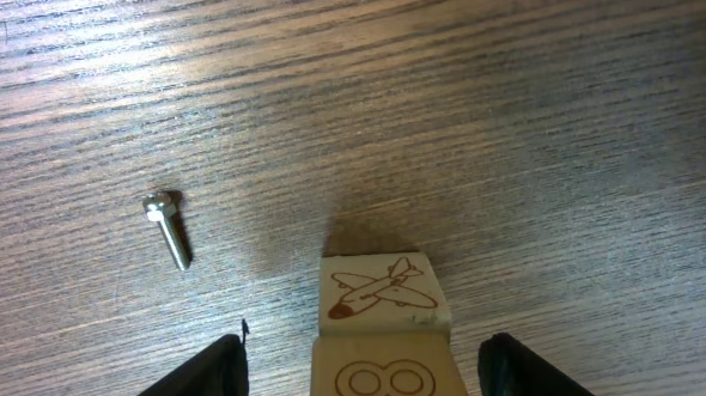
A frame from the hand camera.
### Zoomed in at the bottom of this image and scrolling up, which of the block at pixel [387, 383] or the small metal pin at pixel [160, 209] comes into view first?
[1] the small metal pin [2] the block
[2]

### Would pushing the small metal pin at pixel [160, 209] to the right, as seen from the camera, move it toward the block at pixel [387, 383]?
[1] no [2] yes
[2]

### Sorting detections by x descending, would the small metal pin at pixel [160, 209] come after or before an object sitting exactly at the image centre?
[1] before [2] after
[2]

